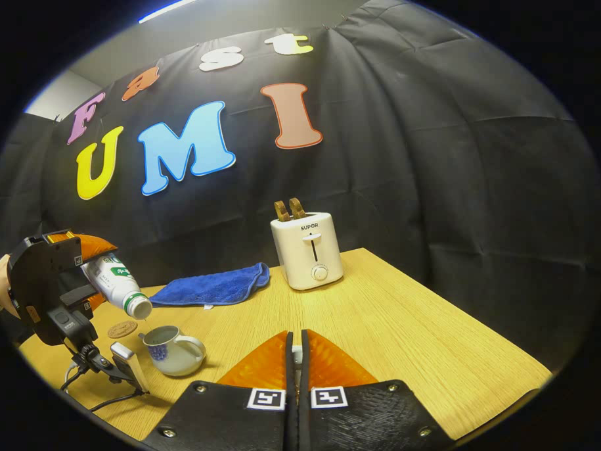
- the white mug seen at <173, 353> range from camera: 18.7 centimetres
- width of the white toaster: 12.4 centimetres
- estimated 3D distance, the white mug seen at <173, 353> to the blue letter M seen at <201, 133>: 71.2 centimetres
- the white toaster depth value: 41.2 centimetres
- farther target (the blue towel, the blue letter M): the blue letter M
